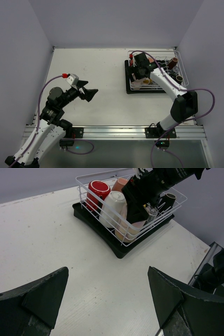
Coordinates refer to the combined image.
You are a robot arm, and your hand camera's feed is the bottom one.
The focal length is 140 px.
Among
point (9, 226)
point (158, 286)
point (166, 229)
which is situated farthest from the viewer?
point (166, 229)

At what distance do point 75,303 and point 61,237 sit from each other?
0.796ft

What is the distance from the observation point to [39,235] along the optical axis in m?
0.48

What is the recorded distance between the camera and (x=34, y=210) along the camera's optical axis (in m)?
0.54

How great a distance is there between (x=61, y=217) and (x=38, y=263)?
0.748ft

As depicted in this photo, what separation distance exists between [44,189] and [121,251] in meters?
0.48

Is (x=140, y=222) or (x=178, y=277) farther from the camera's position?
(x=178, y=277)

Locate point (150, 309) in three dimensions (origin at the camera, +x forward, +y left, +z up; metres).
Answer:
(0.416, -0.110, -0.174)

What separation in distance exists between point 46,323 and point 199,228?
0.84m

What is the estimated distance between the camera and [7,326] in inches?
2.66

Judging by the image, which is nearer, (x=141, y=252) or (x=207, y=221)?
(x=141, y=252)

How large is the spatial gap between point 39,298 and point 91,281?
33.6 cm

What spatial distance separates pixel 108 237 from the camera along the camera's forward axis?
1.627ft

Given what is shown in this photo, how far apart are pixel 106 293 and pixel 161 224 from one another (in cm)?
41.5

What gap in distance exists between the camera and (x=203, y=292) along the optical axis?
0.08 metres

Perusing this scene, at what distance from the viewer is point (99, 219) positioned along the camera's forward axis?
1.687 feet

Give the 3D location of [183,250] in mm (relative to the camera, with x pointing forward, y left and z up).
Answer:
(627, -321, 14)

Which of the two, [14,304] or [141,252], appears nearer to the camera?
[14,304]

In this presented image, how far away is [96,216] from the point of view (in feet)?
1.75

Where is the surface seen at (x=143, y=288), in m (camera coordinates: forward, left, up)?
(0.455, -0.097, -0.117)

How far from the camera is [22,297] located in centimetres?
7.6

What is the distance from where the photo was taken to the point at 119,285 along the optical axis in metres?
0.44

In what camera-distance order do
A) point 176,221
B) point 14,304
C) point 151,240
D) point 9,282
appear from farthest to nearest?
point 176,221, point 151,240, point 9,282, point 14,304
